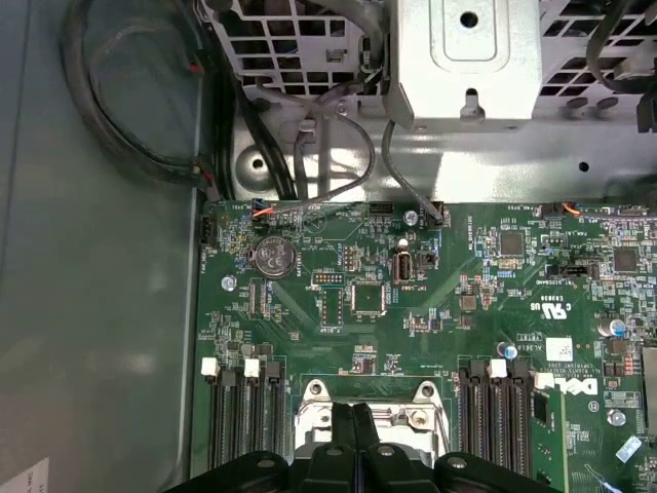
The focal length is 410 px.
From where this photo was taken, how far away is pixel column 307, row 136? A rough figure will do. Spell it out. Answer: Twenty-three centimetres.
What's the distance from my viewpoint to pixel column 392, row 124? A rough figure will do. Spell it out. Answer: Twenty-one centimetres.
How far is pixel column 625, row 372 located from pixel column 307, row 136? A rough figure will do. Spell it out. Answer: Twenty-one centimetres.
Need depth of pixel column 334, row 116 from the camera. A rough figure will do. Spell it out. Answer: Twenty-three centimetres.
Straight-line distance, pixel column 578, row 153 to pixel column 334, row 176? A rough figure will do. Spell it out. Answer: Fourteen centimetres.
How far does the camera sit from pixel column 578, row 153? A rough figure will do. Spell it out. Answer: Twenty-three centimetres.
